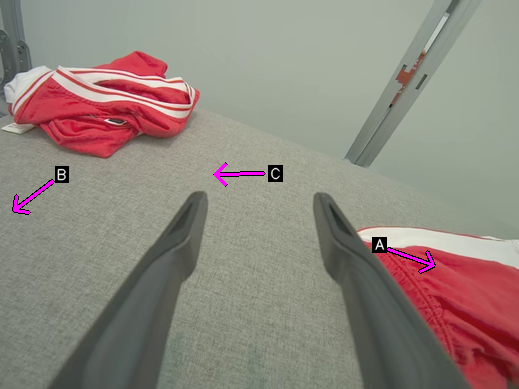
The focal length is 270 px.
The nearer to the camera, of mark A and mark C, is mark A.
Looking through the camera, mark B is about 18.5 centimetres away.
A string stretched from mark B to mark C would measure 16.8 centimetres.
